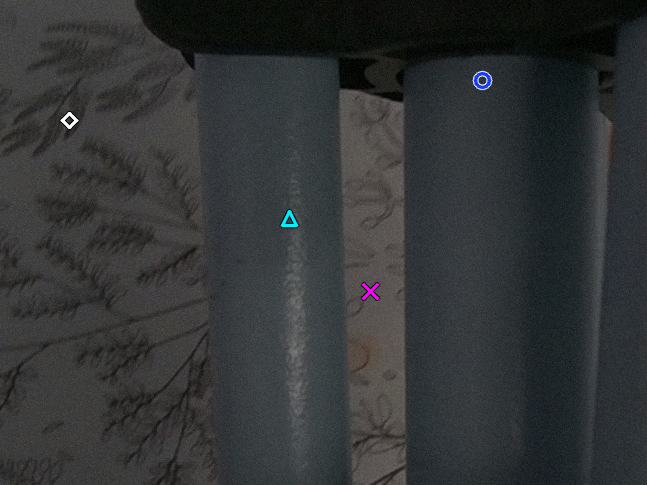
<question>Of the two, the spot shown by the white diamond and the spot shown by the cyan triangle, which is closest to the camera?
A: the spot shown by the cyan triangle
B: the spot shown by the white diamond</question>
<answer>A</answer>
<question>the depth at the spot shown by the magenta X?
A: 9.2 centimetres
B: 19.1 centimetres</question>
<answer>B</answer>
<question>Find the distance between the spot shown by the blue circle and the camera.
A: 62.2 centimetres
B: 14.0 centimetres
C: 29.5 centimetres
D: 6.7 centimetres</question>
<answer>D</answer>
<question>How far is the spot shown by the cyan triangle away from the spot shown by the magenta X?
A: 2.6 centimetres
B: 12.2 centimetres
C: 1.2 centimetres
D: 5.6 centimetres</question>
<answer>B</answer>
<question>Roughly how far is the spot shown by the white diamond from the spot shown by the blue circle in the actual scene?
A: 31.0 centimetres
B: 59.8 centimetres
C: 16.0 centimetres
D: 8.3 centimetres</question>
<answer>C</answer>
